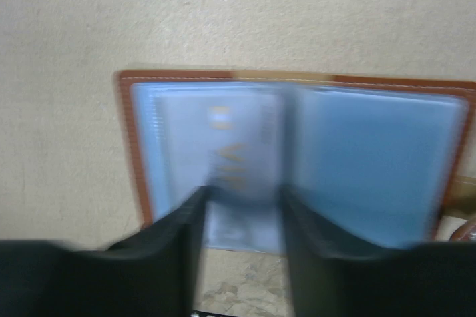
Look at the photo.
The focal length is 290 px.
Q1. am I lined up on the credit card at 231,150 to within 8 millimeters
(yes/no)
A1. no

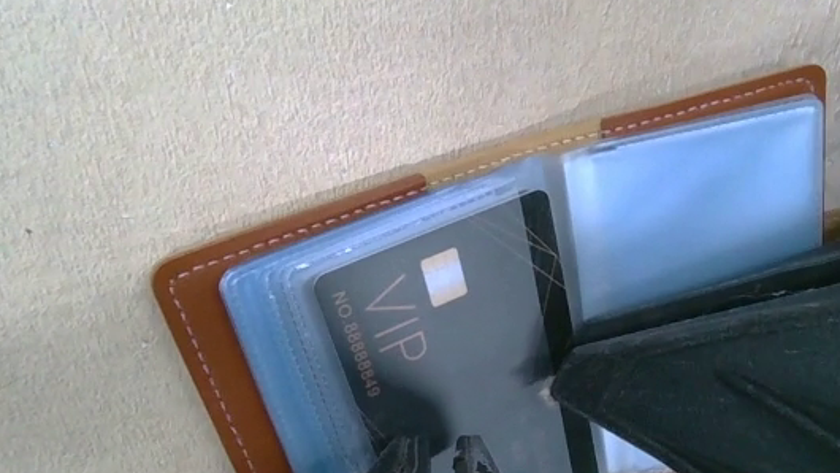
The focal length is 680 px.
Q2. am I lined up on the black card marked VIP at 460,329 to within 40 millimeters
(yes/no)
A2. yes

